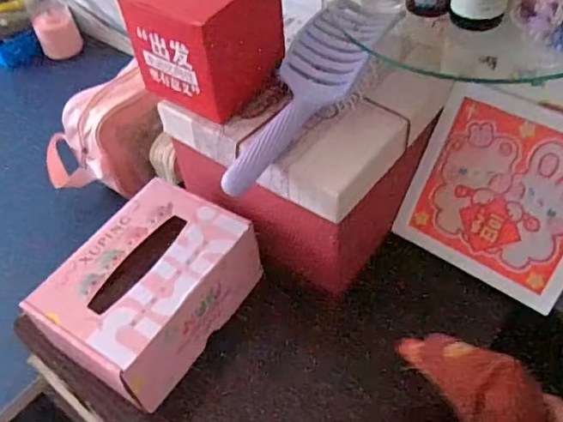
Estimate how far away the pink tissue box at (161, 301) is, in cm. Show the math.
Edges: (212, 203), (81, 366)
Actual span ≈ 20.1 cm
Apparent span = sqrt((212 - 81)^2 + (366 - 203)^2) = 209 px
Focal length ≈ 540 px
Distance = focal length * actual span / apparent span = 540 * 20.1 / 209 = 51.9 cm
